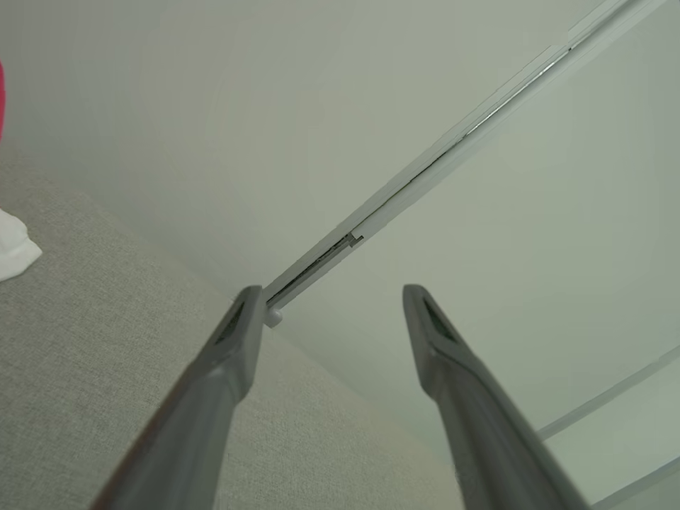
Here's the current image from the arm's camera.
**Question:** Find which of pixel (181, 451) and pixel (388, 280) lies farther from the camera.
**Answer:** Pixel (388, 280).

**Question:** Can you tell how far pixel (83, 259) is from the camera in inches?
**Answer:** 11.4 in.

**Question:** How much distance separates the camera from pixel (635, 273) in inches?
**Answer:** 35.4 in.

